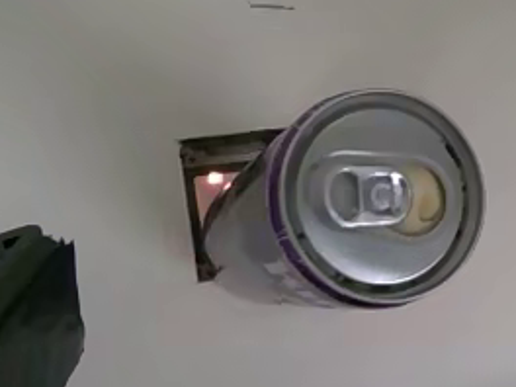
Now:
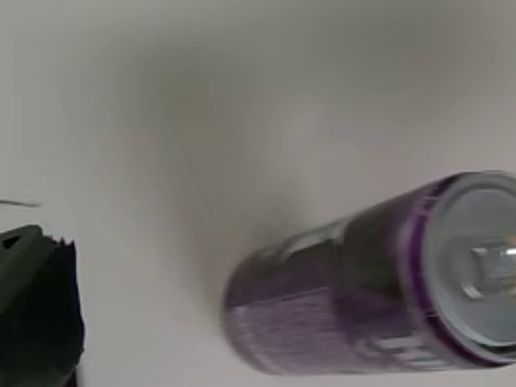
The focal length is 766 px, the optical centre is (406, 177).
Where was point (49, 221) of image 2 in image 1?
[306, 36]
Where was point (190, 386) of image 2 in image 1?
hidden
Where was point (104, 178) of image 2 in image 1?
[346, 3]
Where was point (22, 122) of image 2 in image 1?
out of view
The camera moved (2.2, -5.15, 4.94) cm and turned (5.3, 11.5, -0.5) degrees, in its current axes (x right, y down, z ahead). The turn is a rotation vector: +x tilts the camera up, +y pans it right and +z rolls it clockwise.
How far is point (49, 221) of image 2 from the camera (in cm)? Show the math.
In image 1: (306, 36)
Lens distortion: small
Corrected for the turn = (306, 36) rotated by (-5.3, -11.5, 0.5) degrees = (147, 102)
Shift in y = 102 − 221 = -119 px
Pixels from centre = 102 − 177 = -75 px
Depth = (focal length × move down − pixels from centre × move ahead) / shift = (766 × (-5.15) − (-75) × 4.94) / (-119) = (-3944.9 − (-370.5)) / (-119) = -3574.4 / (-119) = 30.0 cm
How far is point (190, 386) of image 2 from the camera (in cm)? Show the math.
In image 1: hidden, so can't triangulate
Depth by eye ≈ 31.2 cm
